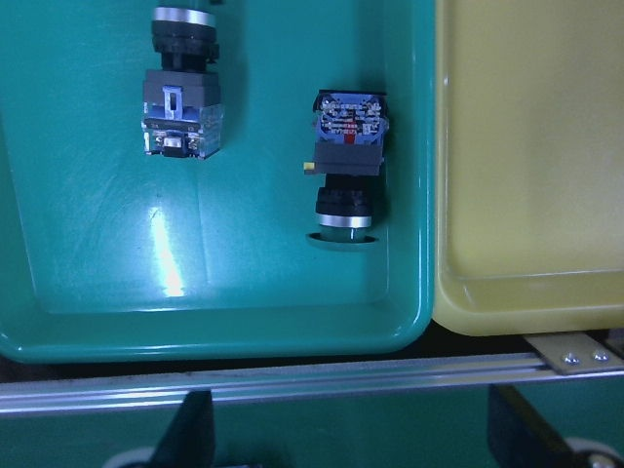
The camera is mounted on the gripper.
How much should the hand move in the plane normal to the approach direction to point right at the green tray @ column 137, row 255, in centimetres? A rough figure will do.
left: 11, up: 3
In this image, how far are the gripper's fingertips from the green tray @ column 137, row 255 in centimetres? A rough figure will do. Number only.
16
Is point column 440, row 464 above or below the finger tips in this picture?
below
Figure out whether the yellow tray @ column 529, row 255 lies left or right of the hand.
right
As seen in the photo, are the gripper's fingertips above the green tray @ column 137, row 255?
no
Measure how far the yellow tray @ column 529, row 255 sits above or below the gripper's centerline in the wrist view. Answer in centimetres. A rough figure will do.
up: 3
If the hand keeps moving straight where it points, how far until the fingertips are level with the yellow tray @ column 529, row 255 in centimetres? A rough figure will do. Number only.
11
